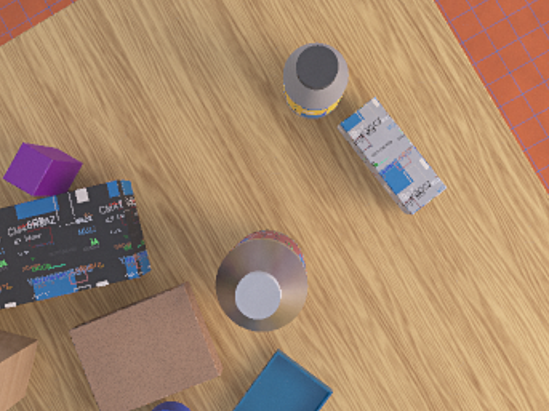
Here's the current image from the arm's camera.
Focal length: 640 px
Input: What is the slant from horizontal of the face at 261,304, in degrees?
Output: 0
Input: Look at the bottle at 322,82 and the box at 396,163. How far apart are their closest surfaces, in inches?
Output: 0.5
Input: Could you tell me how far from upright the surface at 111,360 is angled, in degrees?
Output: 90
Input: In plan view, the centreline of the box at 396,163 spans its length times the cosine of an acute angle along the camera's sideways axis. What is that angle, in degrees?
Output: 52
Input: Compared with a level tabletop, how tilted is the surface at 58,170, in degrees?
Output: 90
